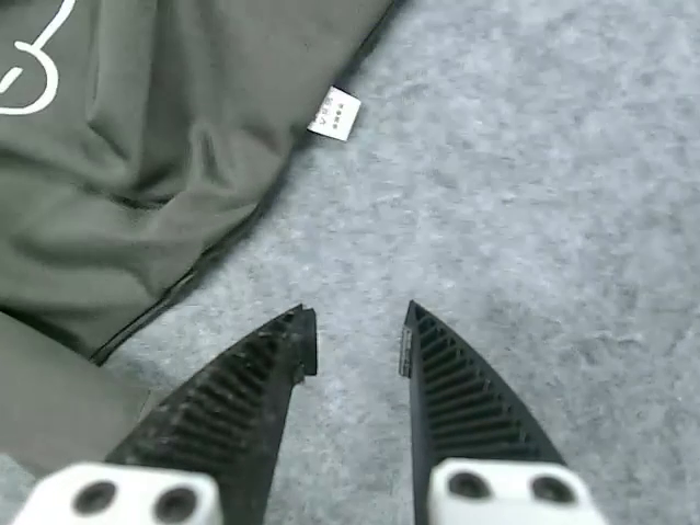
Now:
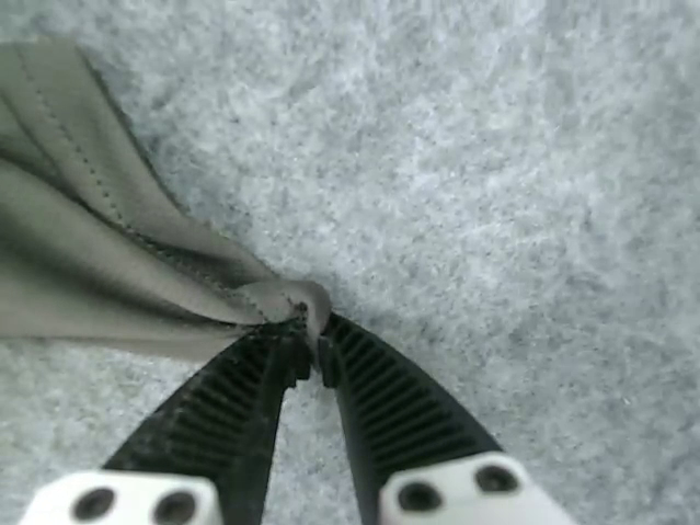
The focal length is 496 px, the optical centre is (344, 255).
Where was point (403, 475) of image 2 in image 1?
on the gripper
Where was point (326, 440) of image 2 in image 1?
out of view
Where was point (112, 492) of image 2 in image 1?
on the gripper
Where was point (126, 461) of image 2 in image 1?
on the gripper
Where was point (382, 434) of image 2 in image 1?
on the gripper
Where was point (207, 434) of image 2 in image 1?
on the gripper
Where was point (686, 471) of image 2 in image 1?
out of view
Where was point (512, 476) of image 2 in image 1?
on the gripper
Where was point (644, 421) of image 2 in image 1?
out of view
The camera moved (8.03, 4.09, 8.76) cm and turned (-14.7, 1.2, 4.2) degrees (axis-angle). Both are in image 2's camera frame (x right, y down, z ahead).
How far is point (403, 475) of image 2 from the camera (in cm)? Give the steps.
Match in image 1: it moves with the camera, so can't triangulate
Depth by eye: about 7.8 cm
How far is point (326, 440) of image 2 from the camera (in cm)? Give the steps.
Match in image 1: out of view, so can't triangulate
Depth by eye: about 13.5 cm
